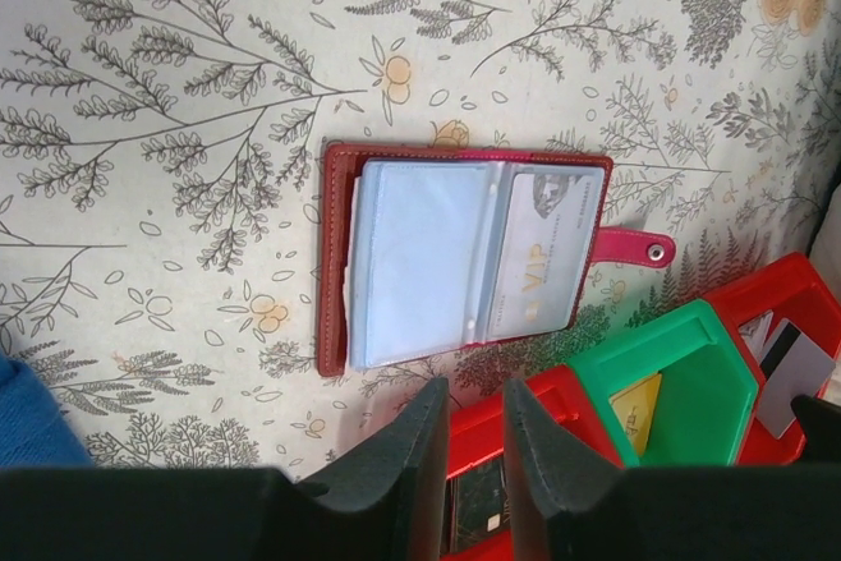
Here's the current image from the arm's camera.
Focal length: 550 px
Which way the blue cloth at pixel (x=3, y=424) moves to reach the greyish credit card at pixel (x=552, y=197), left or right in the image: right.
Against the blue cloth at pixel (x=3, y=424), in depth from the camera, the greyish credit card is farther.
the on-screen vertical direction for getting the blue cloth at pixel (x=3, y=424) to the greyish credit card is up
